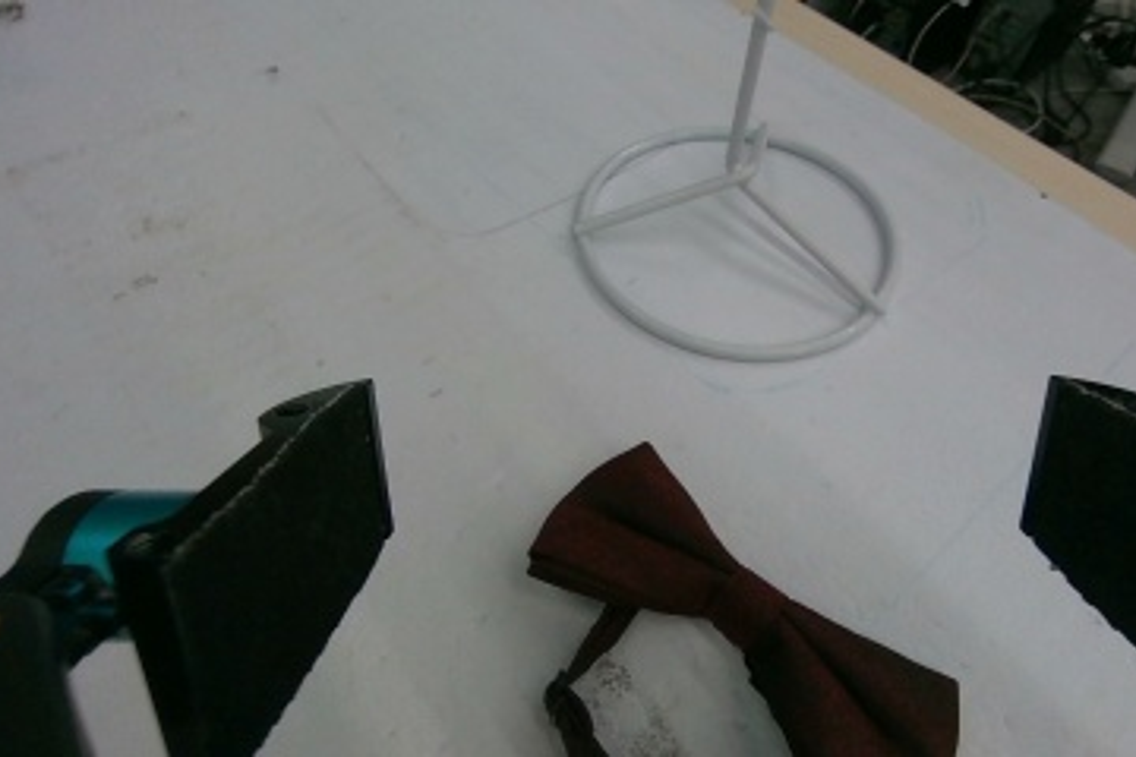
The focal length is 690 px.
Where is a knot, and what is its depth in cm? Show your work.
Pixel: (749, 604)
Endpoints: (720, 587), (769, 627)
Apparent size = √((769 - 720)² + (627 - 587)²) = 63 px
Actual size ≈ 1.6 cm
Depth = focal length · actual size / apparent size = 690 · 1.6 / 63 = 17.5 cm
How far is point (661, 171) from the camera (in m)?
0.313
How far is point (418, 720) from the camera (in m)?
0.179
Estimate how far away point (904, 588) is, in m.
0.206
